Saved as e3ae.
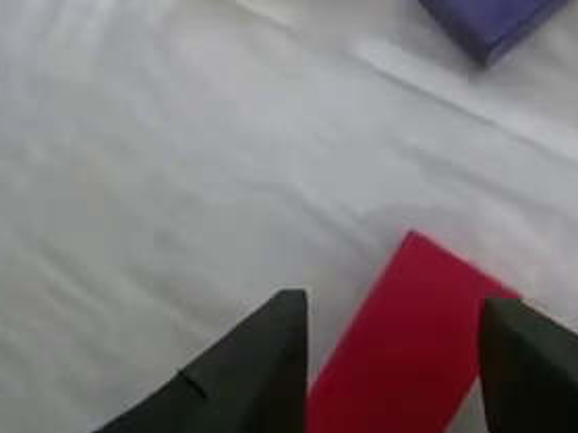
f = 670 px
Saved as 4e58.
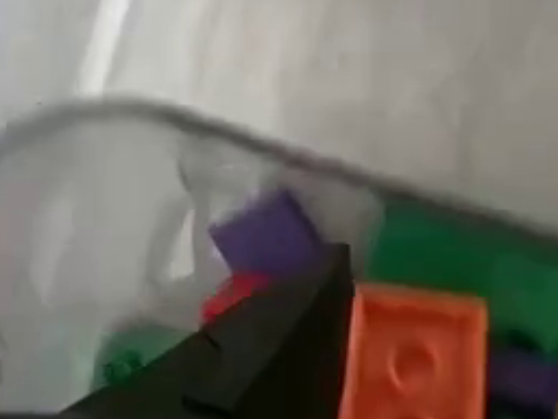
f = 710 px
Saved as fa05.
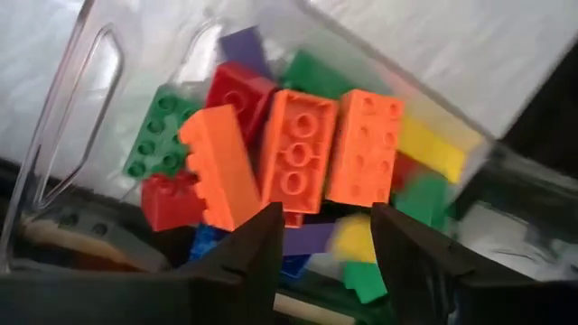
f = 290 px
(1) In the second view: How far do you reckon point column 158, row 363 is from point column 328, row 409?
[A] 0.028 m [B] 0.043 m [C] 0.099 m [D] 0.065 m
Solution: A
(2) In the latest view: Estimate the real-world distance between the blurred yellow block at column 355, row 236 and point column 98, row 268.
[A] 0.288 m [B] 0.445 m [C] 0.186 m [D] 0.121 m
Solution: C
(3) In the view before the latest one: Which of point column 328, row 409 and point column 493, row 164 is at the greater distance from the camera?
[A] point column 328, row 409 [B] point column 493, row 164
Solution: B
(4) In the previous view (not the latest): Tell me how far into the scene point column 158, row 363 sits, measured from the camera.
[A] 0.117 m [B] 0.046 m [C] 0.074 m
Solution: C
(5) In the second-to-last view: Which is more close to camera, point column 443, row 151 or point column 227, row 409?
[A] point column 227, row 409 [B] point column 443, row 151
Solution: A
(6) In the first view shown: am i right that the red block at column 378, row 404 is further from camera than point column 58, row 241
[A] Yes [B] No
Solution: B
